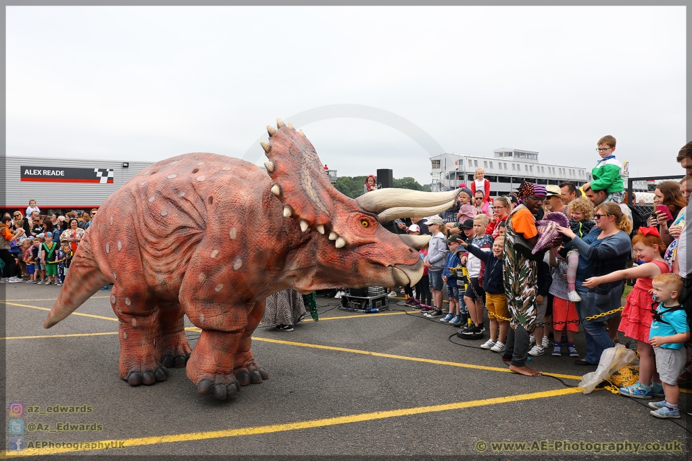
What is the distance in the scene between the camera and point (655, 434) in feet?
10.4

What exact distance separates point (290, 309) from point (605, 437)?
167 inches

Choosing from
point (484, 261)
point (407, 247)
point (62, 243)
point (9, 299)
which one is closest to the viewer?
point (407, 247)

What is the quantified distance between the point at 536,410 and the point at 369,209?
2.09m

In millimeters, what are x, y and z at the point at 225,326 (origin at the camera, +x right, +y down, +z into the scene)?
(-955, 757, 3592)

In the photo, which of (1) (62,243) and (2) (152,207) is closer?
(2) (152,207)

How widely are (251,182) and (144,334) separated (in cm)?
188

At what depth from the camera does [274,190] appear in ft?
10.3

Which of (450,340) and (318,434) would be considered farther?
(450,340)

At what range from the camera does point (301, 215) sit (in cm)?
317

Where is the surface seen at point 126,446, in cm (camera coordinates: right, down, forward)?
(-152, 149, 314)

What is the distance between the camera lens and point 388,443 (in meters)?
3.11

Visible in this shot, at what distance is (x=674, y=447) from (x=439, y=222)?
14.8ft

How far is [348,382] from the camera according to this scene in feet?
14.2

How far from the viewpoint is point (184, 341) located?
4.99 m

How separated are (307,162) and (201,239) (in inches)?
43.0

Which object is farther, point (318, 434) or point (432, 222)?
point (432, 222)

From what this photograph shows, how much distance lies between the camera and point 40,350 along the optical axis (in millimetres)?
5434

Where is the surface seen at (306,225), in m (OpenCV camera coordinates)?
(-0.28, -0.04, 3.19)

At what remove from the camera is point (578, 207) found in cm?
511

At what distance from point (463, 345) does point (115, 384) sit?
3.84m

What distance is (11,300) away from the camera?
30.2 feet

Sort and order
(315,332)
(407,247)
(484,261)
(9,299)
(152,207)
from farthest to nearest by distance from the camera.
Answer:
(9,299)
(315,332)
(484,261)
(152,207)
(407,247)
